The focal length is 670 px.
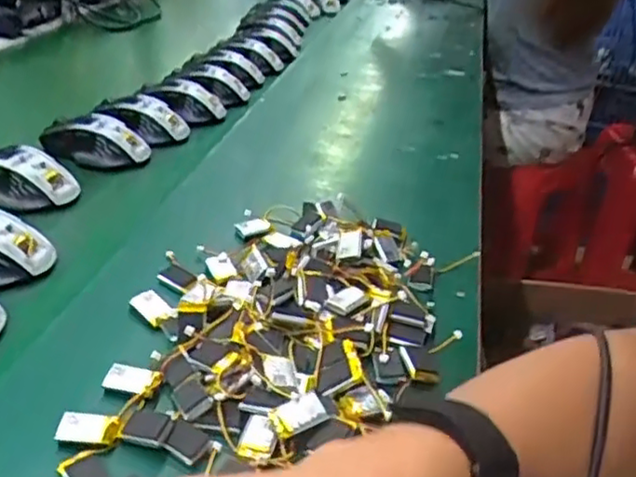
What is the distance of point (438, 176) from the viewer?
0.852 metres

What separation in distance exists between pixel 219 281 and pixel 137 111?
1.079 ft

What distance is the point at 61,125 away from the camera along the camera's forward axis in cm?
71.4

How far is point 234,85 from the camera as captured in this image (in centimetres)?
94.4

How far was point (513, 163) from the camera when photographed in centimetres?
165.4

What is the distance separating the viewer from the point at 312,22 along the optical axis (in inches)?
56.92

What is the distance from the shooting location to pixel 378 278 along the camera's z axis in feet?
1.725

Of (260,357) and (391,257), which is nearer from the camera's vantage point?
(260,357)

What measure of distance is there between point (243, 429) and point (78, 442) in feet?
0.312

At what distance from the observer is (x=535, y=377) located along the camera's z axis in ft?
1.232

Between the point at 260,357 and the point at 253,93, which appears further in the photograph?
the point at 253,93

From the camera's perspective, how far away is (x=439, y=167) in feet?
2.754

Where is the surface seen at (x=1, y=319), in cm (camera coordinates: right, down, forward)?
(-22.5, 5.7, 46.8)

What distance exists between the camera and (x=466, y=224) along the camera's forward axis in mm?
959

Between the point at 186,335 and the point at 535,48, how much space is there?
1.258 metres

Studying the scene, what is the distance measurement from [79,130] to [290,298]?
34.0 centimetres

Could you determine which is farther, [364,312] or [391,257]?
[391,257]

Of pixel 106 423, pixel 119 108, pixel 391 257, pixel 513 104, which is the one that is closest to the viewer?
pixel 106 423

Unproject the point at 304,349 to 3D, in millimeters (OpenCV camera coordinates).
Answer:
(-10, 78, 469)

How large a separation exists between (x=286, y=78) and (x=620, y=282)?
1.641 m

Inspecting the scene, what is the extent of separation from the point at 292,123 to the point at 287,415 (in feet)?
1.573

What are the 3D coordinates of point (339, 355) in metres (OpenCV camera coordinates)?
(0.014, 0.079, 0.453)

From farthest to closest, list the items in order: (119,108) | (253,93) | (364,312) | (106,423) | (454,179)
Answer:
(253,93) > (454,179) > (119,108) > (364,312) > (106,423)
